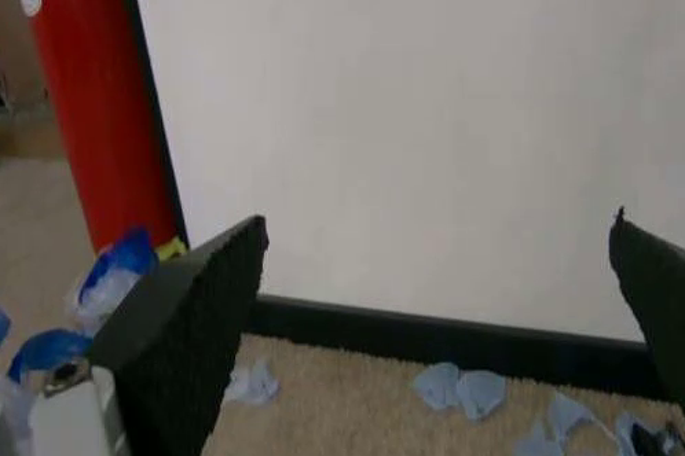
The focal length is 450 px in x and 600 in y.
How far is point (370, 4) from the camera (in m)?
0.441
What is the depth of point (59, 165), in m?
1.313
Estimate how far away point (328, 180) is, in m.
0.515
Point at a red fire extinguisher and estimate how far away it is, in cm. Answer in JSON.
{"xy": [85, 78], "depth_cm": 52.9}
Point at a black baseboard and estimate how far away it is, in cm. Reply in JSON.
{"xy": [443, 344], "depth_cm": 52.5}
